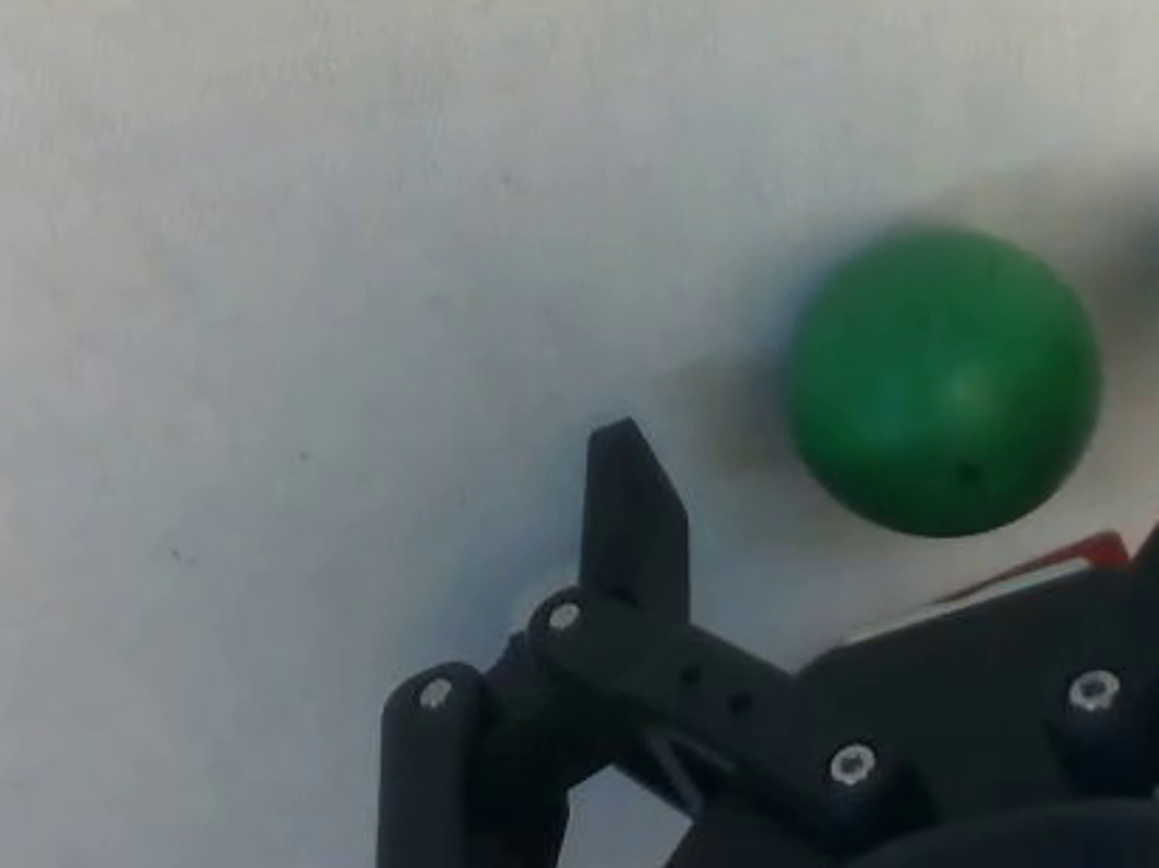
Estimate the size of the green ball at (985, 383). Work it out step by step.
True size ≈ 4.2 cm
Endpoints: (790, 383), (1098, 383)
Apparent size = 1098 − 790 = 308 px
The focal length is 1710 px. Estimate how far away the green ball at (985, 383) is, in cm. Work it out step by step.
Distance = focal length × true size ÷ apparent size = 1710 × 4.2 ÷ 308 = 23.3 cm
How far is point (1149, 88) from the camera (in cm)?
24.2
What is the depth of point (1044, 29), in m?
0.236
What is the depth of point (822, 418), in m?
0.234
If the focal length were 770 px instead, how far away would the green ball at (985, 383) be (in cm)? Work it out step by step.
Distance = focal length × true size ÷ apparent size = 770 × 4.2 ÷ 308 = 10.5 cm
